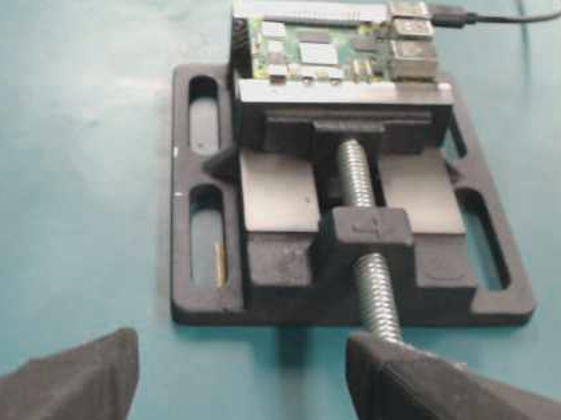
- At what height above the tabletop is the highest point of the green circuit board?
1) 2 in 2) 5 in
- 1) 2 in
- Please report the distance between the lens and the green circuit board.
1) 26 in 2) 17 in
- 2) 17 in
